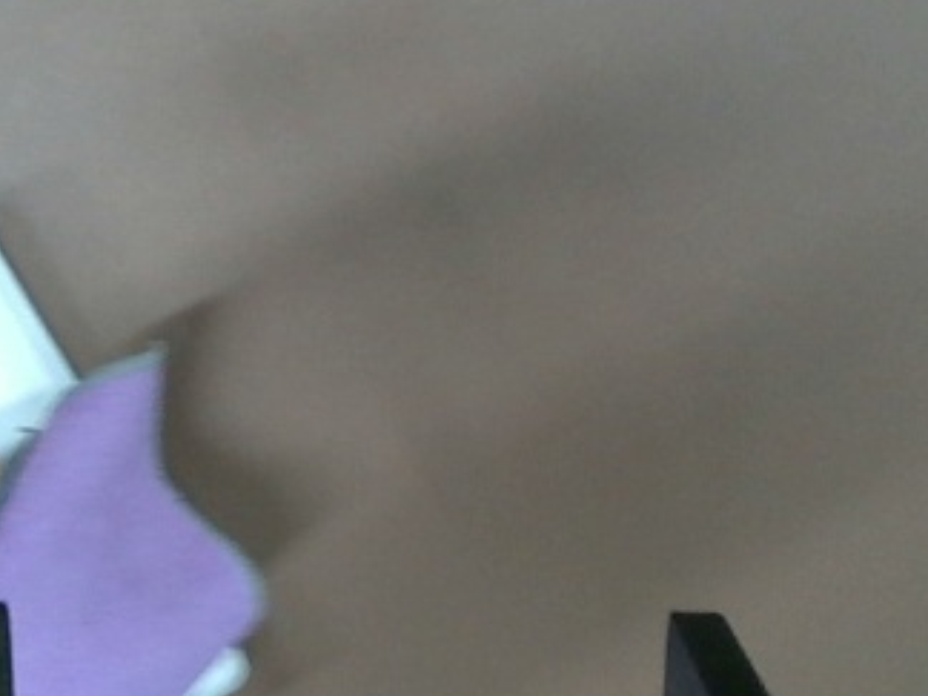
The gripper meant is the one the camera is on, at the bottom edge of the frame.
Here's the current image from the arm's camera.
**Question:** Ignoring left-right and up-down, how far ahead of the fingers along the tool axis is the towel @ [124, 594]?
**Answer:** Approx. 18.8 cm.

**Question:** side-to-side offset of the towel from fingertips
**Answer:** 8.2 cm to the left.

